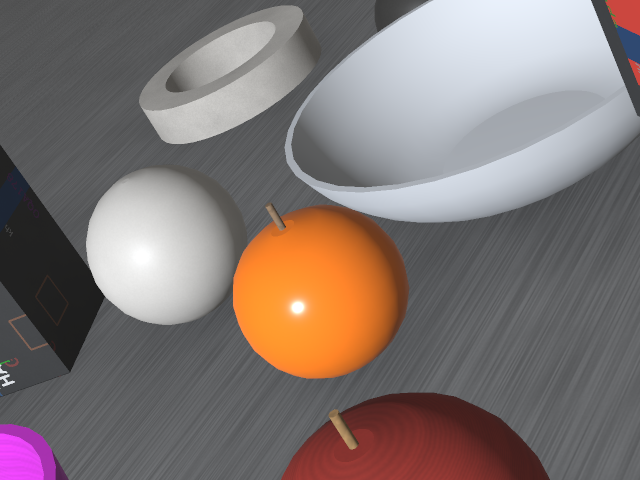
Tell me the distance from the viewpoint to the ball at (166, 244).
Approximately 444 mm.
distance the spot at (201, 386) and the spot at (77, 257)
Approximately 128 mm.
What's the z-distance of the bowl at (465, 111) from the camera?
Approximately 509 mm.
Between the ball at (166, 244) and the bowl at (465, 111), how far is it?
Approximately 152 mm.
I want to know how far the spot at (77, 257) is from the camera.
Approximately 536 mm.
